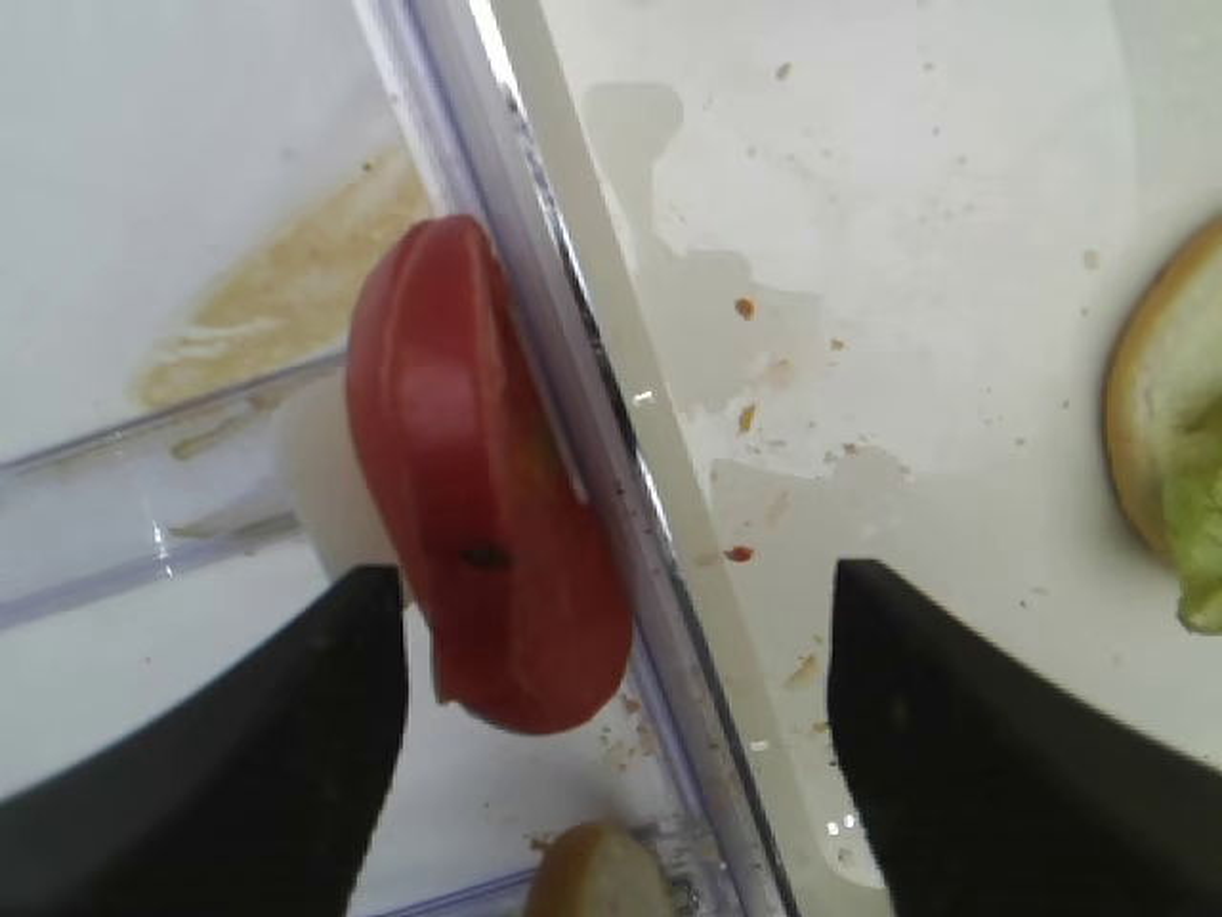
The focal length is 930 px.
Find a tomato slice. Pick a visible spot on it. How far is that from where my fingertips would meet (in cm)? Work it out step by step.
Where the fingertips would meet: at (621, 631), depth ≈ 12.1 cm
Tomato slice: at (506, 562), depth ≈ 13.8 cm
Ahead = object depth − fingertip depth = 13.8 − 12.1 = 1.7 cm
Right of the fingertips ≈ -1.7 cm
Down from the fingertips ≈ -0.6 cm
Straight-line distance = √(ahead² + right² + down²) = √(1.7² + (-1.7)² + (-0.6)²) = 2.5 cm
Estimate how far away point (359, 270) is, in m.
0.189
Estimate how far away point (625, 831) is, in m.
0.204
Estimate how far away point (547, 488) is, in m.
0.154
